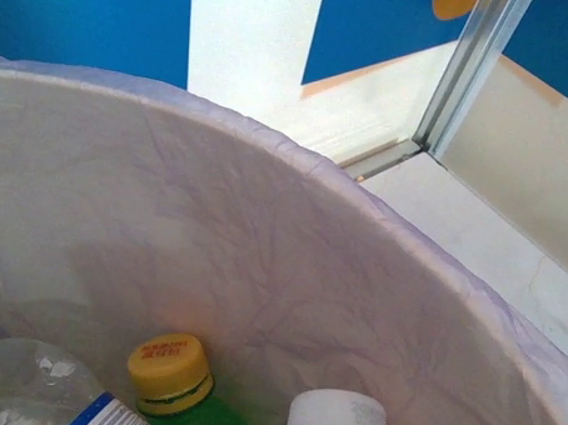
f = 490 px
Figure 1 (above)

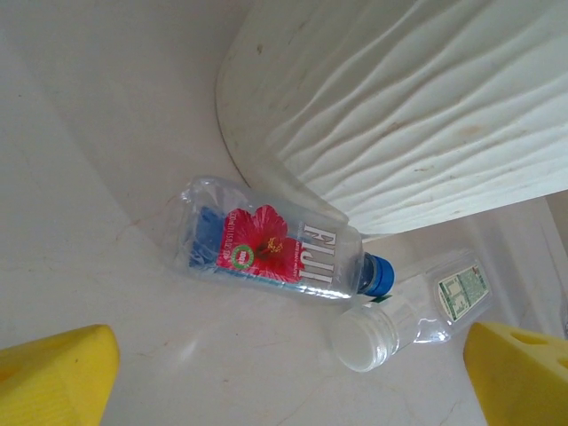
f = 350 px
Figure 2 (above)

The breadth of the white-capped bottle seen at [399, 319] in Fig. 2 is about 0.048 m.
